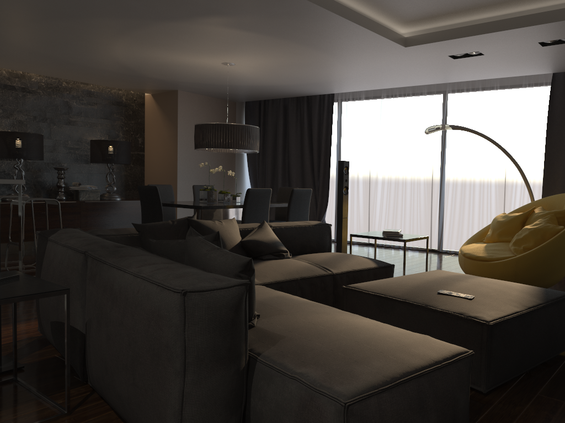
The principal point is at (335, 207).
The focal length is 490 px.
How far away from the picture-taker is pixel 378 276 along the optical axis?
384cm

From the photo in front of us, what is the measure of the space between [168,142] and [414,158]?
13.5ft

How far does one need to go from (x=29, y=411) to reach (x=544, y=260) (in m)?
3.83

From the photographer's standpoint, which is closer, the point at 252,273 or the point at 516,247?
the point at 252,273

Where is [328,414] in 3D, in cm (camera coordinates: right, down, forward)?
(-3, 65, 152)

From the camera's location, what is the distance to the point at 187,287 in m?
1.64

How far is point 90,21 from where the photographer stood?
4554 millimetres

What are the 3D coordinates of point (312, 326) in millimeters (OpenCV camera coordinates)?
(-101, 517, 2084)

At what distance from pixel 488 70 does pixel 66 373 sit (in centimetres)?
558

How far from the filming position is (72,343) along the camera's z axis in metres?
2.48

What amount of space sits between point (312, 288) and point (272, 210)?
5.61 metres

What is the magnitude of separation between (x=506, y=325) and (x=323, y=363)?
1185 mm

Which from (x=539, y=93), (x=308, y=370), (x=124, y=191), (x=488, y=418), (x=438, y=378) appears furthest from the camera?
(x=124, y=191)

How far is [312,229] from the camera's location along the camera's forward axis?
4424mm

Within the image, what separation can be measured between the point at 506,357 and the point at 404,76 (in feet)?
15.7

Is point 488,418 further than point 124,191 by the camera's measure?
No

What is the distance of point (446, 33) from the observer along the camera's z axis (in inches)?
192

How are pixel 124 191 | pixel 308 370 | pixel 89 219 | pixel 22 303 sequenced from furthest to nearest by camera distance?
pixel 124 191
pixel 89 219
pixel 22 303
pixel 308 370

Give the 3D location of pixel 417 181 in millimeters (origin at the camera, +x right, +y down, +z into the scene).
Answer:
(1302, -400, 7696)

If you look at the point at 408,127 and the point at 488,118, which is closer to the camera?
the point at 488,118

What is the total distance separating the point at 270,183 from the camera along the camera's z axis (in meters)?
8.89

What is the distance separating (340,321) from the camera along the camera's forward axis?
7.19ft

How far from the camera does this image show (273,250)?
3.72 m
